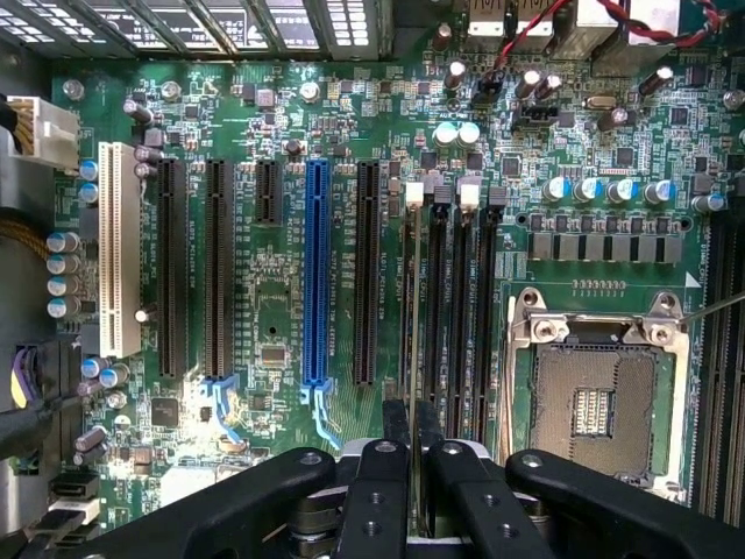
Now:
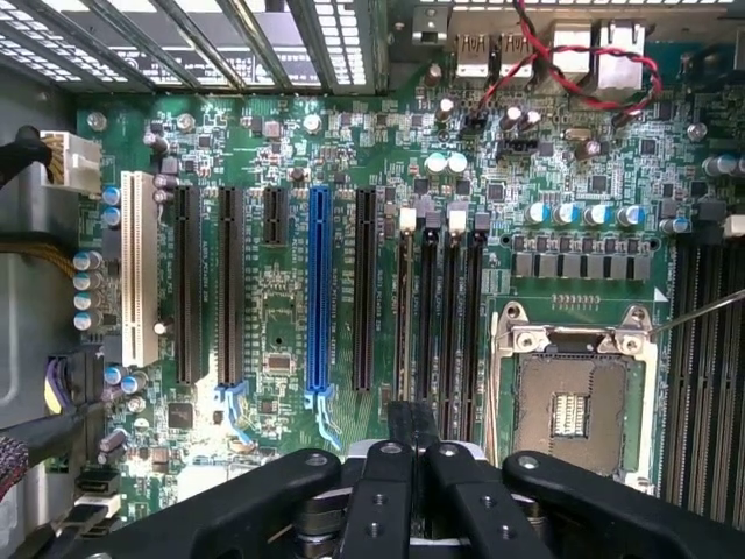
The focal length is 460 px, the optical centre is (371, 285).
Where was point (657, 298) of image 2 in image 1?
[688, 284]
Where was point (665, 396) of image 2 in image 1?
[697, 392]
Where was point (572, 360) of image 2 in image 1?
[595, 351]
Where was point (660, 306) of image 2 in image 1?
[692, 293]
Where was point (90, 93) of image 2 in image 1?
[66, 59]
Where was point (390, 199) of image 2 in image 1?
[395, 174]
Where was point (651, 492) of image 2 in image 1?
[682, 497]
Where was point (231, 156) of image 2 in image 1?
[220, 128]
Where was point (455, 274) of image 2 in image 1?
[467, 256]
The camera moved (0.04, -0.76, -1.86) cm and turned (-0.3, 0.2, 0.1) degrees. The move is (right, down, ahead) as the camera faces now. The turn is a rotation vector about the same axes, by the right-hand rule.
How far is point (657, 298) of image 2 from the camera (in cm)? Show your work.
In image 1: (688, 284)
Lens distortion: small
With the camera's turn undone = (688, 284) rotated by (0.3, -0.2, -0.1) degrees = (686, 281)
Shift in x = 686 - 657 = 29 px
Pixels from centre = 686 - 371 = 315 px
Depth = (focal length * move right - pixels from centre * move ahead) / shift = (460 * 0.04 - 315 * (-1.86)) / 29 = (18.4 - (-585.9)) / 29 = 604.3 / 29 = 20.8 cm
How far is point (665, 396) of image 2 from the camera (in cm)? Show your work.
In image 1: (697, 392)
Lens distortion: small
With the camera's turn undone = (697, 392) rotated by (0.3, -0.2, -0.1) degrees = (694, 389)
Shift in x = 694 - 665 = 29 px
Pixels from centre = 694 - 371 = 323 px
Depth = (focal length * move right - pixels from centre * move ahead) / shift = (460 * 0.04 - 323 * (-1.86)) / 29 = (18.4 - (-600.78)) / 29 = 619.18 / 29 = 21.4 cm
